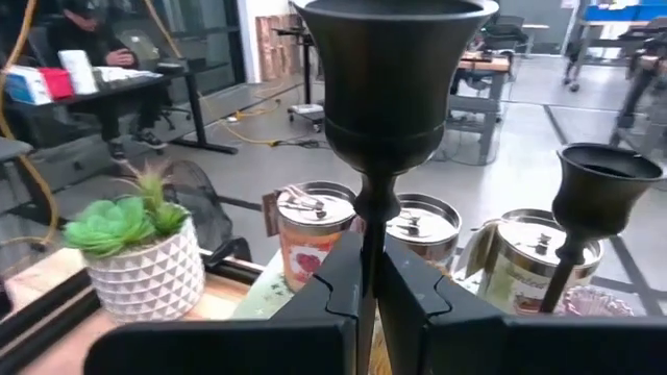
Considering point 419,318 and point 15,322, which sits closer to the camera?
point 419,318

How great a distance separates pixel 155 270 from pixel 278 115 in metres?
4.071

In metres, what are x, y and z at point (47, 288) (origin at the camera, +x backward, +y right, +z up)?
(-0.518, -0.455, -0.154)

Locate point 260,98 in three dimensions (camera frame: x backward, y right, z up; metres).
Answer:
(-4.809, -1.154, 1.282)

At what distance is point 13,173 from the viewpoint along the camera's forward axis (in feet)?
8.252

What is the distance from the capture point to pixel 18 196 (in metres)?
2.344

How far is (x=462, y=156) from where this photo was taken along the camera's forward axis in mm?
3228

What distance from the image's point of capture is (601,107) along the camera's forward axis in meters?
4.458

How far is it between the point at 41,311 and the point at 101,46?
9.654 ft

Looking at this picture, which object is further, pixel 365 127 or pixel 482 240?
pixel 482 240

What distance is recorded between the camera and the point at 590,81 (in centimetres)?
511.8

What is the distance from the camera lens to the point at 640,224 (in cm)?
235.6

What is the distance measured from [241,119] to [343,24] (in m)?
4.361

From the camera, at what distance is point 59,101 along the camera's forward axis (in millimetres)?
1848

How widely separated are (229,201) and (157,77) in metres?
1.067

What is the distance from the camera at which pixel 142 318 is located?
0.443m

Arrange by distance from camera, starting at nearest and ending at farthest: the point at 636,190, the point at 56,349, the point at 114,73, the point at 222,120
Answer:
the point at 636,190, the point at 56,349, the point at 114,73, the point at 222,120

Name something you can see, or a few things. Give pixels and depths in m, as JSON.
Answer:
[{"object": "black stemmed candle stick holder", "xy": [391, 72], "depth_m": 0.066}]
